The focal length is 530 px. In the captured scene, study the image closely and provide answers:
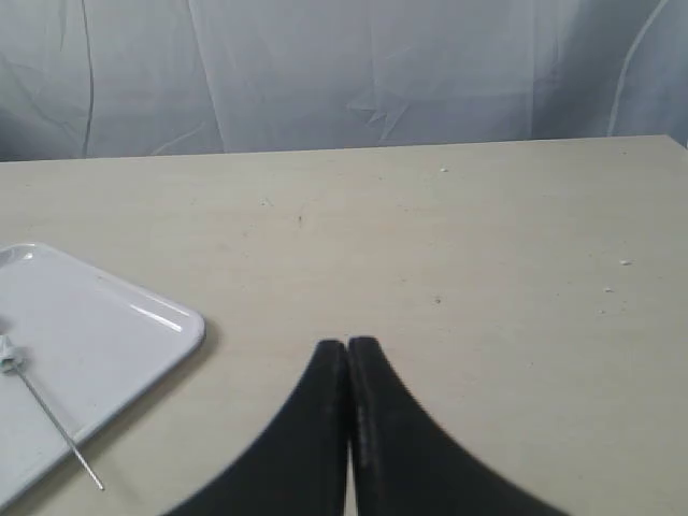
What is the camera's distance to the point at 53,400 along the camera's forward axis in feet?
1.13

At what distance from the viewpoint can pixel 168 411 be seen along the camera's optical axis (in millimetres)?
332

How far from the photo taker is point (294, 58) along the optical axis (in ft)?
2.70

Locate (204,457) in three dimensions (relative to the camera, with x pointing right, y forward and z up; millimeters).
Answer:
(-78, 301, -125)

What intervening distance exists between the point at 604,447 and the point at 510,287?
14.7 centimetres

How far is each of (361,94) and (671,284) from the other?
54.5cm

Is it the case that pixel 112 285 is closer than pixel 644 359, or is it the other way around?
pixel 644 359

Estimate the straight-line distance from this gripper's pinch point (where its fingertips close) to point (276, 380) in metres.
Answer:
0.24

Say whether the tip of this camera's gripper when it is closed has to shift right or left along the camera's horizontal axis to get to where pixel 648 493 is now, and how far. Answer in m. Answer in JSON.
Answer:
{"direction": "right", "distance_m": 0.152}

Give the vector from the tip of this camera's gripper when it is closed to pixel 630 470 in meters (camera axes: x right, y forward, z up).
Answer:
(0.149, 0.160, -0.089)

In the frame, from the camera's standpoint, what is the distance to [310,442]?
0.250 ft

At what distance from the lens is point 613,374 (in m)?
0.34

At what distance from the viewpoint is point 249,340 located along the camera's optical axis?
1.262ft

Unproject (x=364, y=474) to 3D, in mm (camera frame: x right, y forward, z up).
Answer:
(3, 70, -32)

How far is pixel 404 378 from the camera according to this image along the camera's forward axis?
0.34m

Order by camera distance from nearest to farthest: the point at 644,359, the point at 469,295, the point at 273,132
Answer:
the point at 644,359, the point at 469,295, the point at 273,132

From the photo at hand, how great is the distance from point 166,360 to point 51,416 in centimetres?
7.4

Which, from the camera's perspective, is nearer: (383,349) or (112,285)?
(383,349)

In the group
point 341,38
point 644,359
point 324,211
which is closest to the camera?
point 644,359

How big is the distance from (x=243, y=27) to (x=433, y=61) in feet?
0.96

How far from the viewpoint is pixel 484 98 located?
0.80 m

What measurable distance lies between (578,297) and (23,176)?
0.70 metres

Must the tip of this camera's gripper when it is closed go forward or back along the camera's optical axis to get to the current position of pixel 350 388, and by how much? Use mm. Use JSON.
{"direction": "back", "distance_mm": 27}

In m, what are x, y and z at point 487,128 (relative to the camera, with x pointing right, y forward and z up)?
(0.225, 0.826, 0.167)

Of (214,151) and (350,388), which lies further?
(214,151)

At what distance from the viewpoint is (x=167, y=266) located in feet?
1.60

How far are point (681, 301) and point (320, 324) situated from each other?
0.867 feet
